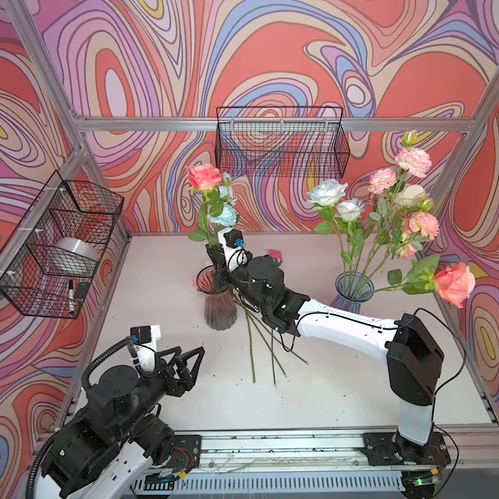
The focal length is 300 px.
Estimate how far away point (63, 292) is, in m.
0.71
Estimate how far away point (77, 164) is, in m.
0.89
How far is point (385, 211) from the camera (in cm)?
74.5
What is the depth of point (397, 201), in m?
0.75
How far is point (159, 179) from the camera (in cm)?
108.9
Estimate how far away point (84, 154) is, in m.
0.95
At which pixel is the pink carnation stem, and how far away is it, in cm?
(389, 182), 69.9 cm
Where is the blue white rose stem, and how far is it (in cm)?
(348, 212), 74.4 cm
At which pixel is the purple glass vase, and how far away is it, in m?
(353, 287), 0.845 m
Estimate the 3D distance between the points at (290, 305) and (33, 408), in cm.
69.6
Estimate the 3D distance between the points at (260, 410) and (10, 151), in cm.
86.8
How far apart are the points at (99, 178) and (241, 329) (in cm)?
69.9
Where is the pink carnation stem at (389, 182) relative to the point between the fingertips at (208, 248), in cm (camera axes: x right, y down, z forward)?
42.0, -14.9, -4.2
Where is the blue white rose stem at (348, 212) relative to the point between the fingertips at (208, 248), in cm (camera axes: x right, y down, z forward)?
34.0, -8.7, 0.3
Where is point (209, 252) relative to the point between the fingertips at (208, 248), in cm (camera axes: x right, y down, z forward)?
0.4, 1.0, -1.4
